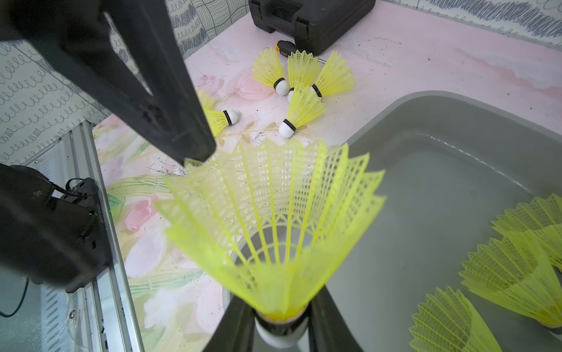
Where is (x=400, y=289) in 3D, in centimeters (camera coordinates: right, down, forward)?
(13.3, 11.9, 21.4)

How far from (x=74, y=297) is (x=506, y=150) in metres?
0.608

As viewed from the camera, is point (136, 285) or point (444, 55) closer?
point (136, 285)

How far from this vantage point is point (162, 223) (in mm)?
324

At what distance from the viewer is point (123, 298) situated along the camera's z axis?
0.931ft

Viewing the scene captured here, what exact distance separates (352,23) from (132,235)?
0.565 meters

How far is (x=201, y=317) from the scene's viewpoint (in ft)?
0.820

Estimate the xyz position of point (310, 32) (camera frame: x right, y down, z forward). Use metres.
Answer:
(0.062, -0.247, 0.373)

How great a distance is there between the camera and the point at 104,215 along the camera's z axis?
0.359 metres

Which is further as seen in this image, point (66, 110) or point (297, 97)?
point (66, 110)

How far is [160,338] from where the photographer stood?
0.822 ft

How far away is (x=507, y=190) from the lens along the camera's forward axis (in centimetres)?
22.8

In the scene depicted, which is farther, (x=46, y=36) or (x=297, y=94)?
(x=297, y=94)

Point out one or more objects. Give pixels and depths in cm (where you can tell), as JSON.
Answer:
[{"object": "white cork", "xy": [282, 340]}, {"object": "black case", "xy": [311, 18], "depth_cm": 36.7}]

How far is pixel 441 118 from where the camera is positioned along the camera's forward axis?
0.827 feet

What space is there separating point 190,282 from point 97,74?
271 mm

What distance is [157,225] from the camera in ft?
1.065

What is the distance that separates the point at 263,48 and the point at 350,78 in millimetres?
252
